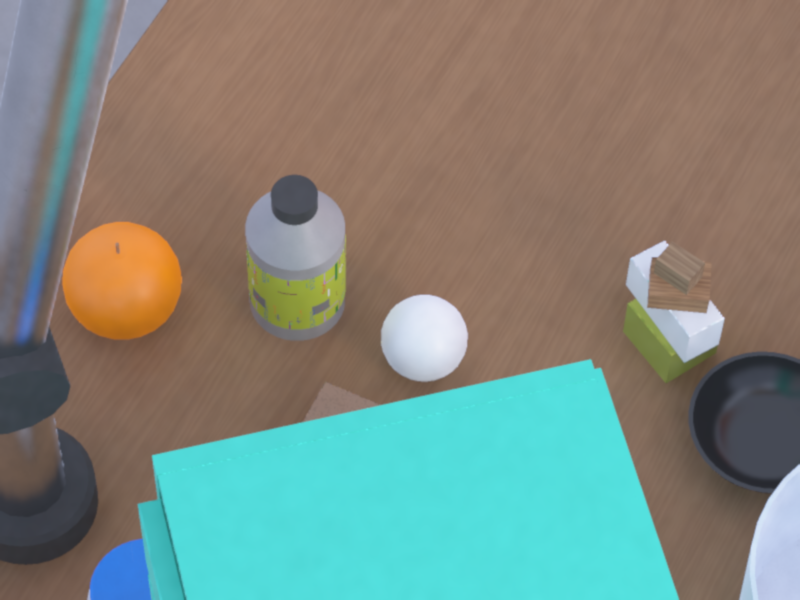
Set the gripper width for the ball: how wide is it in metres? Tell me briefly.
Side to side, the width of the ball is about 0.06 m.

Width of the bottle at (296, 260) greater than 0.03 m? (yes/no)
yes

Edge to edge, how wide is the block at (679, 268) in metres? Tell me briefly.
For the block at (679, 268), the width is 0.03 m.

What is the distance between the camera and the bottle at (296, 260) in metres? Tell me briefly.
Relative to the camera, the bottle at (296, 260) sits at a depth of 1.79 m.

